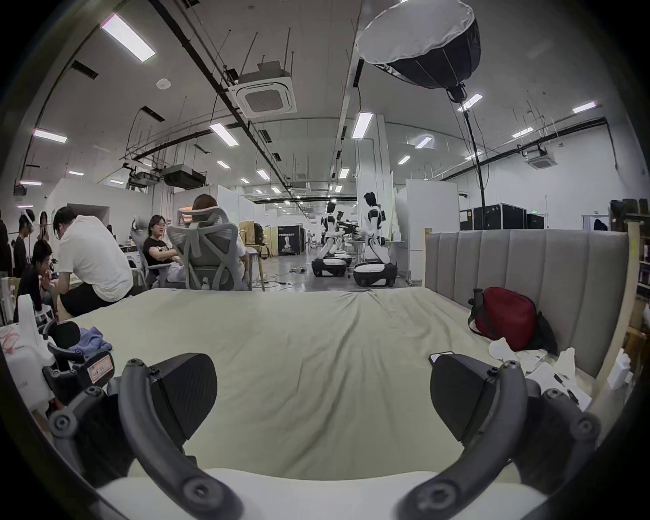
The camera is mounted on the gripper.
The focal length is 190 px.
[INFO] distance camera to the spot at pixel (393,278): 290 centimetres.
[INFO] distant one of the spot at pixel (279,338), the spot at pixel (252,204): The spot at pixel (252,204).
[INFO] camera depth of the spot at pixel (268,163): 609 centimetres.
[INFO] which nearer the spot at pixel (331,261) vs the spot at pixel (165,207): The spot at pixel (331,261).
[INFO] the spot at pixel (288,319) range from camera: 73 centimetres.
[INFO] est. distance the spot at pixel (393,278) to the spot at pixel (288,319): 249 centimetres.
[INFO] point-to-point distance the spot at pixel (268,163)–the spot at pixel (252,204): 202 centimetres.
